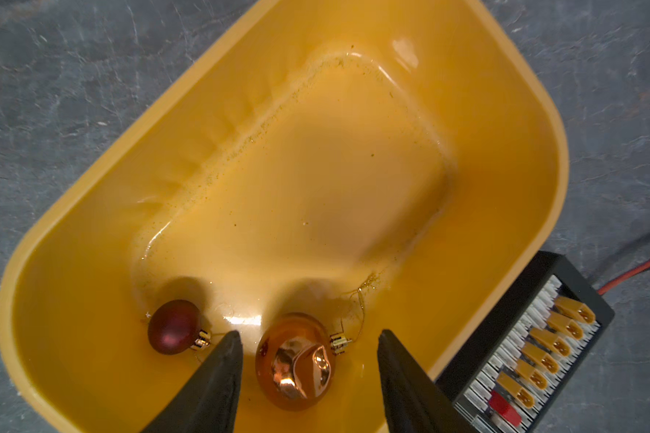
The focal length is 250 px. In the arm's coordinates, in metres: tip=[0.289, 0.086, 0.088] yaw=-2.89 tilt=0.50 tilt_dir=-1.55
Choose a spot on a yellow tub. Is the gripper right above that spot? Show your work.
Yellow tub: at (355, 142)
Going straight down, the gripper lands at: (300, 291)
Offset right in the picture ≈ 0.039 m
Offset up in the picture ≈ 0.098 m
Picture right, in the arm's axes = (cos(yaw), sin(yaw)) = (cos(-2.89), sin(-2.89)) = (-0.969, -0.249)
Picture up, in the arm's axes = (-sin(yaw), cos(yaw)) = (0.249, -0.969)
Move = offset right * picture right + offset up * picture up = 0.039 * (-0.969, -0.249) + 0.098 * (0.249, -0.969) = (-0.013, -0.105) m
New position = tip + move = (0.289, 0.086) + (-0.013, -0.105) = (0.276, -0.019) m
Distance to move = sqrt((-0.013)^2 + (-0.105)^2) = 0.106 m
Lined up (within 0.02 m)? 0.106 >= 0.02, so no
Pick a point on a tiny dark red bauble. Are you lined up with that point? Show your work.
Tiny dark red bauble: at (175, 321)
Going straight down, the gripper lands at: (300, 291)
Offset right in the picture ≈ -0.072 m
Offset up in the picture ≈ -0.008 m
Picture right, in the arm's axes = (cos(yaw), sin(yaw)) = (cos(-2.89), sin(-2.89)) = (-0.969, -0.249)
Picture up, in the arm's axes = (-sin(yaw), cos(yaw)) = (0.249, -0.969)
Move = offset right * picture right + offset up * picture up = -0.072 * (-0.969, -0.249) + (-0.008) * (0.249, -0.969) = (0.068, 0.026) m
New position = tip + move = (0.289, 0.086) + (0.068, 0.026) = (0.357, 0.112) m
Distance to move = sqrt(0.068^2 + 0.026^2) = 0.073 m
Lined up (within 0.02 m)? 0.073 >= 0.02, so no
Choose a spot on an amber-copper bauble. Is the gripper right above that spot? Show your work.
Amber-copper bauble: at (294, 364)
Going straight down, the gripper lands at: (300, 291)
Offset right in the picture ≈ -0.006 m
Offset up in the picture ≈ -0.025 m
Picture right, in the arm's axes = (cos(yaw), sin(yaw)) = (cos(-2.89), sin(-2.89)) = (-0.969, -0.249)
Picture up, in the arm's axes = (-sin(yaw), cos(yaw)) = (0.249, -0.969)
Move = offset right * picture right + offset up * picture up = -0.006 * (-0.969, -0.249) + (-0.025) * (0.249, -0.969) = (0.000, 0.026) m
New position = tip + move = (0.289, 0.086) + (0.000, 0.026) = (0.289, 0.112) m
Distance to move = sqrt(0.000^2 + 0.026^2) = 0.026 m
Lined up (within 0.02 m)? 0.026 >= 0.02, so no
